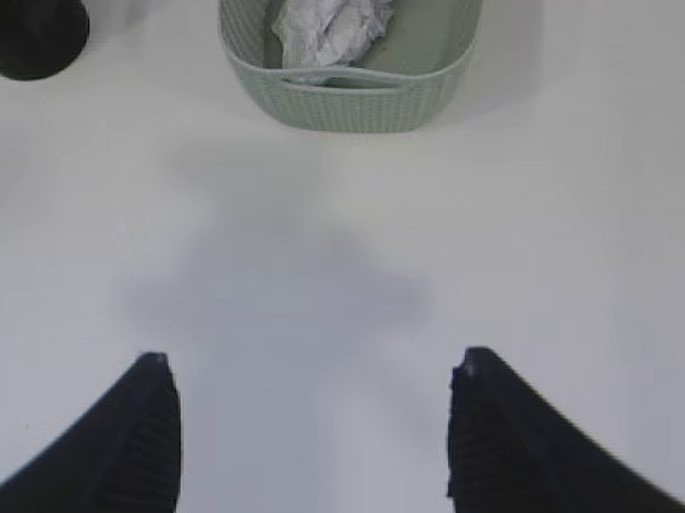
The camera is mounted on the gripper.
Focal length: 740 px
### how far in front of the tool tip is the basket @ (x=351, y=79), along the approach
Answer in inches. Tell me briefly.
The remaining forward travel before the fingers are even with the basket @ (x=351, y=79) is 13.2 in.

### The basket @ (x=351, y=79) is on the left or the right of the end effector? Tell me briefly.
Relative to my fingers, the basket @ (x=351, y=79) is on my right.

